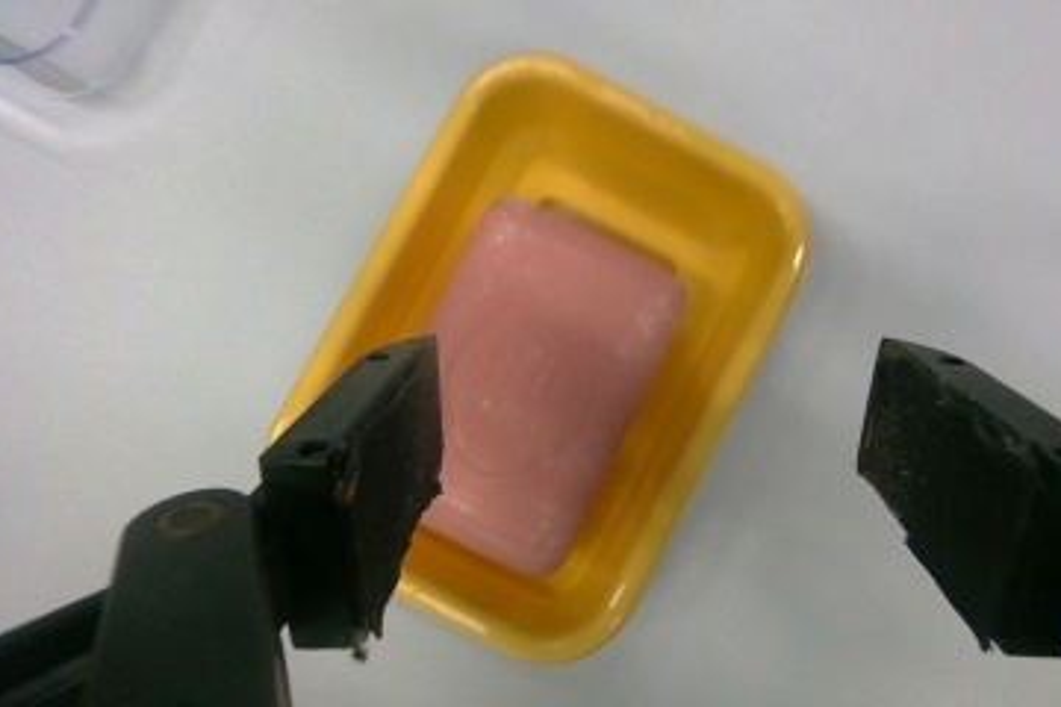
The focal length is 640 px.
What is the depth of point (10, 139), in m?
0.182
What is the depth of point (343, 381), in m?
0.086
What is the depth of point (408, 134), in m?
0.187
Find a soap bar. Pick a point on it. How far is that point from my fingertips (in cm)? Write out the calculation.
Where the fingertips would meet: at (639, 390), depth ≈ 11.2 cm
Soap bar: at (561, 307), depth ≈ 14.3 cm
Forward = object depth - fingertip depth = 14.3 - 11.2 = 3.1 cm
Right of the fingertips ≈ -1.5 cm
Down from the fingertips ≈ -1.7 cm
Total distance = √(forward² + right² + down²) = √(3.1² + (-1.5)² + (-1.7)²) = 3.8 cm
